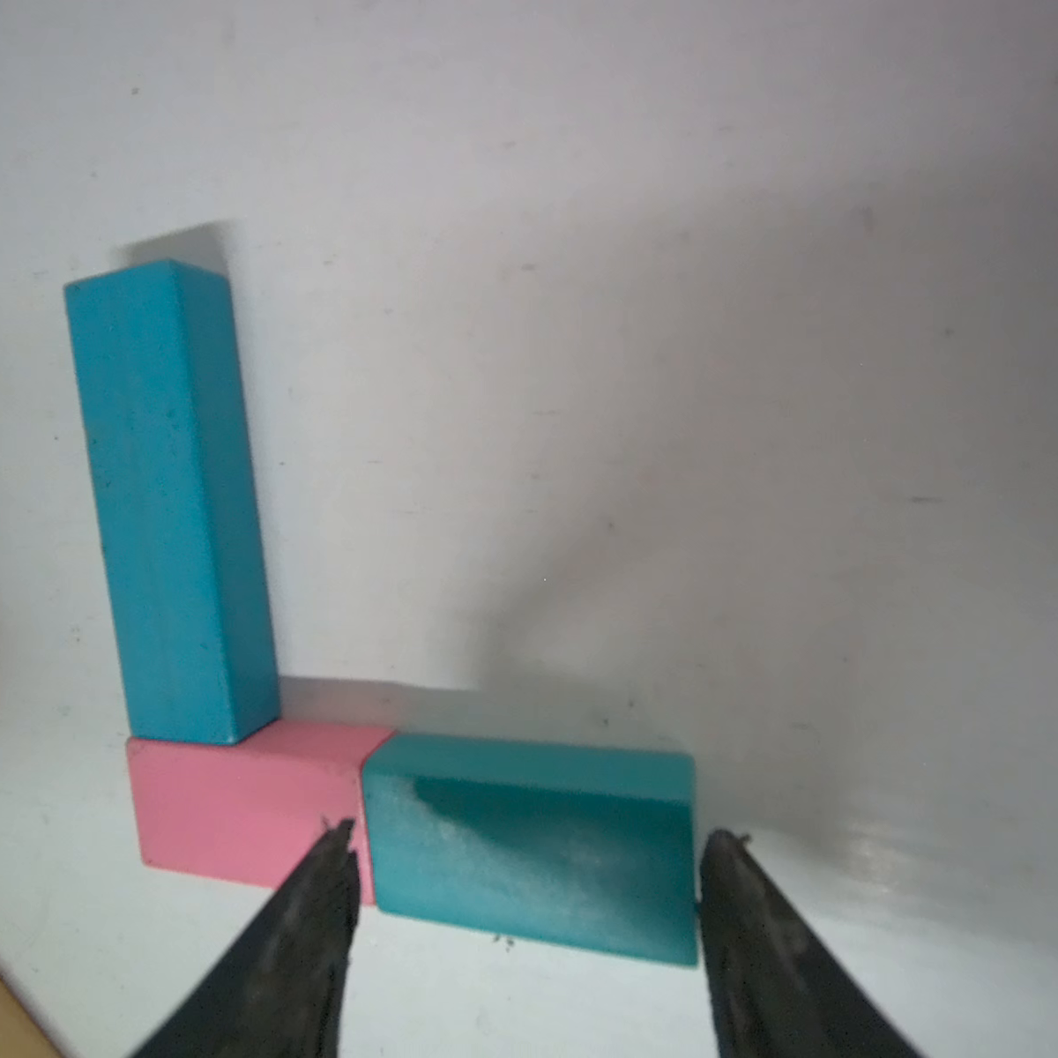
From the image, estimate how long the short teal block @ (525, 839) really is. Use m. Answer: About 0.059 meters.
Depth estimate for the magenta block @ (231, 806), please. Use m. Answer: About 0.121 meters.
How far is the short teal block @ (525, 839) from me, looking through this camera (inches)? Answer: About 4.1 inches.
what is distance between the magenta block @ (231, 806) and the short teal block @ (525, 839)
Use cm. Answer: About 6.2 centimeters.
